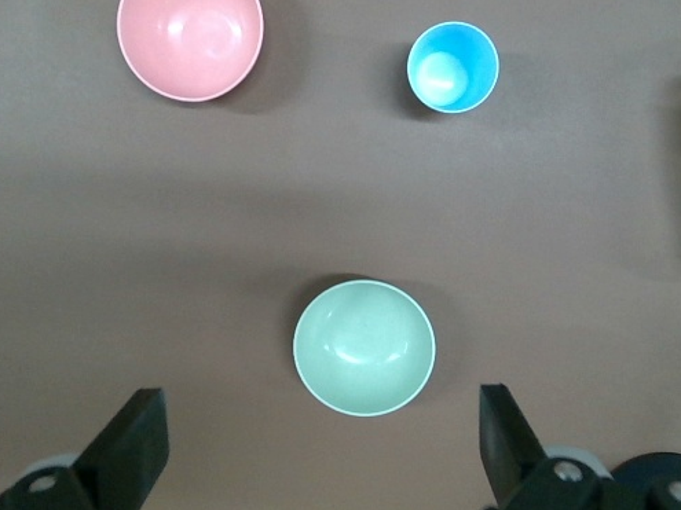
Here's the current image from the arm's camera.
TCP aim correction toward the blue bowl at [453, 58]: Right 106 mm, then up 155 mm
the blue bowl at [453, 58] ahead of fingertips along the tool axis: 378 mm
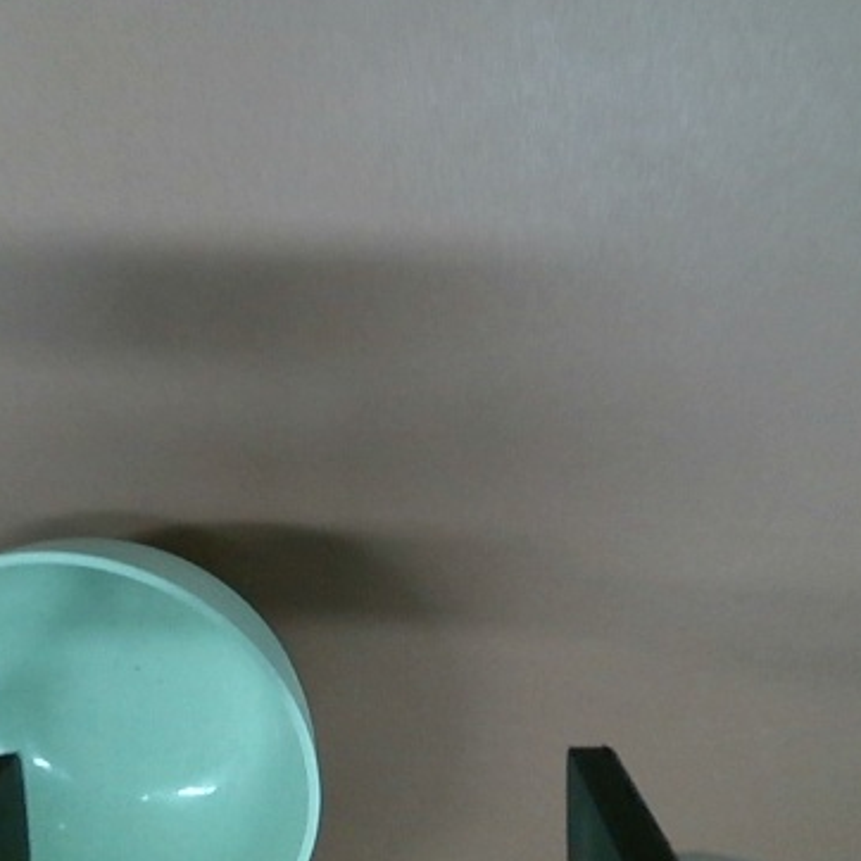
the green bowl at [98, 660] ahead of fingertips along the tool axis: 132 mm
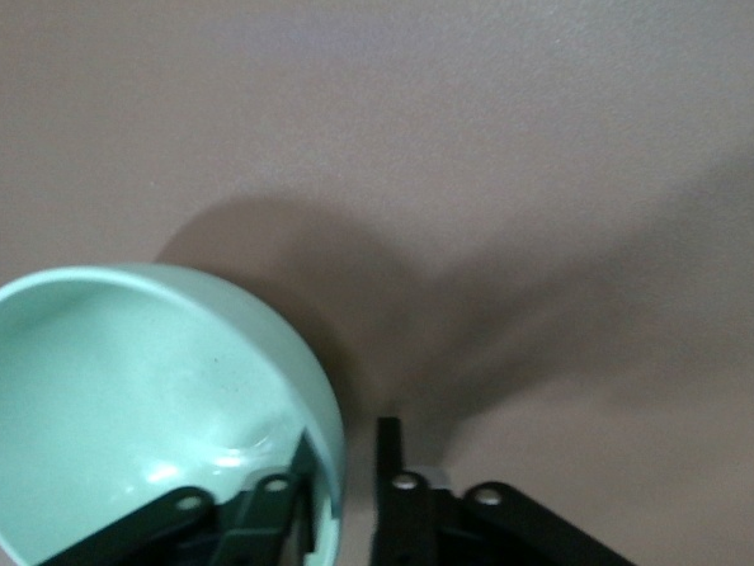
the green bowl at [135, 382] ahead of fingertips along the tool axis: 22 mm
